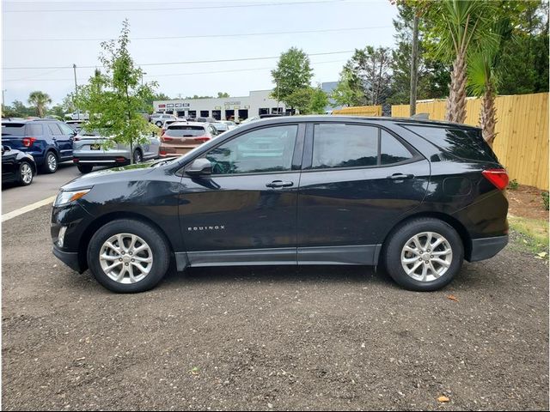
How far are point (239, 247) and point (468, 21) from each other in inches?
272

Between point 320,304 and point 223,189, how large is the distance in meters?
1.42

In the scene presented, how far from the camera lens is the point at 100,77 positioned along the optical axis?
932 cm

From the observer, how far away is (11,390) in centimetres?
271

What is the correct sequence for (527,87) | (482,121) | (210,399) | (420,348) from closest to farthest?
(210,399) < (420,348) < (482,121) < (527,87)

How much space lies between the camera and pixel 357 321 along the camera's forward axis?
357 centimetres

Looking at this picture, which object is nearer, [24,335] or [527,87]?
[24,335]

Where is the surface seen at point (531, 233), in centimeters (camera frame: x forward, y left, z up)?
(640, -384, -41)

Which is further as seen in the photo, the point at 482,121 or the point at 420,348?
the point at 482,121

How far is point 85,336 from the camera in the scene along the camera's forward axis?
338 cm

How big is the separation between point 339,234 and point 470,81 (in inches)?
277

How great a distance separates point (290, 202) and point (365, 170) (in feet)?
2.64

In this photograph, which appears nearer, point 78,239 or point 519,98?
point 78,239

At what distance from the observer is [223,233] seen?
416 centimetres

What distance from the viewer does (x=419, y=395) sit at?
264 centimetres

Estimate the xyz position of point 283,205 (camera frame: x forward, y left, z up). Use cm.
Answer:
(412, -8, 0)

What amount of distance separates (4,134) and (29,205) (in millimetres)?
5622

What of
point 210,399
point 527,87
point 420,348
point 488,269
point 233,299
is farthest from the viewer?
point 527,87

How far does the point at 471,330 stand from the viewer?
346cm

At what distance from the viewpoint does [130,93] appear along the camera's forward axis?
9.64 metres

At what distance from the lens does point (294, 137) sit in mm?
4266

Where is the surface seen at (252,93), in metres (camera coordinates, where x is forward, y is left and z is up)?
(73.00, 3.89, 19.30)

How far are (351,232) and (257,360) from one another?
1681 mm
